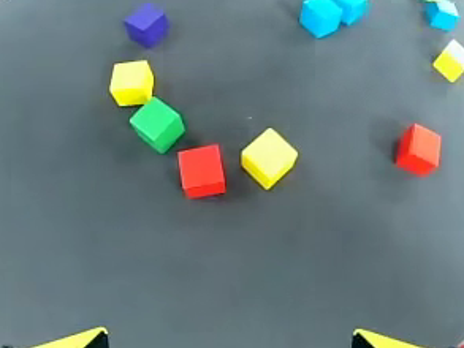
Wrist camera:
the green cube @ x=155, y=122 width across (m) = 0.039
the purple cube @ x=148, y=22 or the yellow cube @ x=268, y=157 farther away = purple cube
